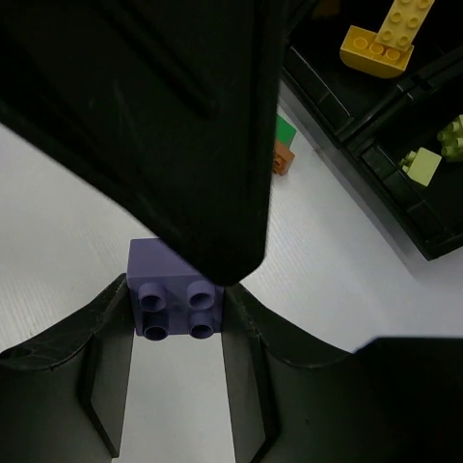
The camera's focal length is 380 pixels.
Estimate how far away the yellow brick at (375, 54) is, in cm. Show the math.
Real size ≈ 6.3 cm
Edge pixels: (343, 43), (406, 66)
Size in the image = √((406 − 343)² + (66 − 43)²) = 67 px
Distance = focal length × real size ÷ size in the image = 380 × 6.3 ÷ 67 = 35.7 cm
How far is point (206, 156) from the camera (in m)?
0.067
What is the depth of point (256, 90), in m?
0.062
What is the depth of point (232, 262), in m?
0.081
